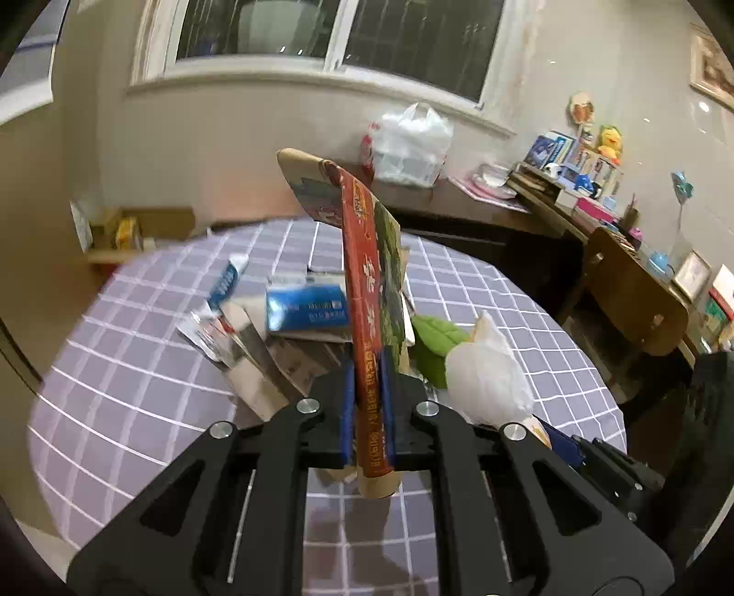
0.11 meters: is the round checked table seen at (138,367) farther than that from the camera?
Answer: Yes.
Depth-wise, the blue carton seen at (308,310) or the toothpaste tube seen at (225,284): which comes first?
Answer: The blue carton.
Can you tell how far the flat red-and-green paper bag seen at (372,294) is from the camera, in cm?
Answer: 12.2 centimeters.
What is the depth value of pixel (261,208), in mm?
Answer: 1048 millimeters.
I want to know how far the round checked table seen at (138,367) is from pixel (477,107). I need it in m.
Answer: 1.379 meters.
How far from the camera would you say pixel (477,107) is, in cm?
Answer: 102.1 centimeters.
